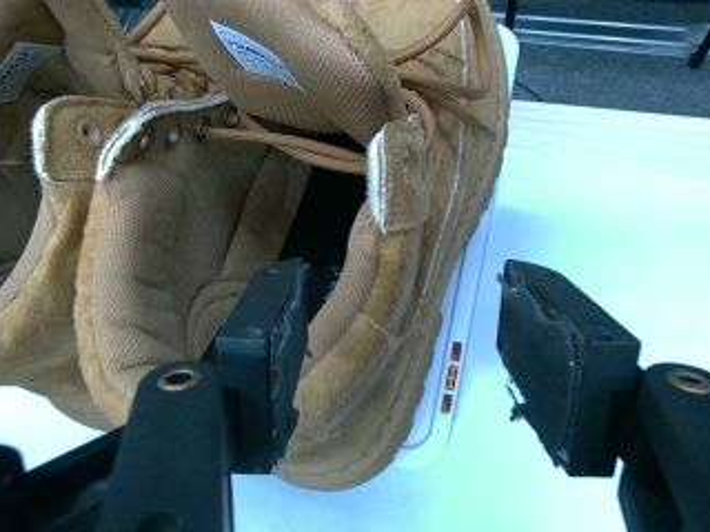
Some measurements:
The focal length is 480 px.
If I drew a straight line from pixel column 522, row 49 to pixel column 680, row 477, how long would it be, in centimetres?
130.5 cm.
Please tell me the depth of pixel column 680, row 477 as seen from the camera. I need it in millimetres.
54 mm.
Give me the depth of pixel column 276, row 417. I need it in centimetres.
7.5 cm.
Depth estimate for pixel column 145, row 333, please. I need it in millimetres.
143 mm.
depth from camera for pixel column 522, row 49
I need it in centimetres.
117.4 cm.
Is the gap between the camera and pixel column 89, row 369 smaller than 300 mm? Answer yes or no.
Yes.
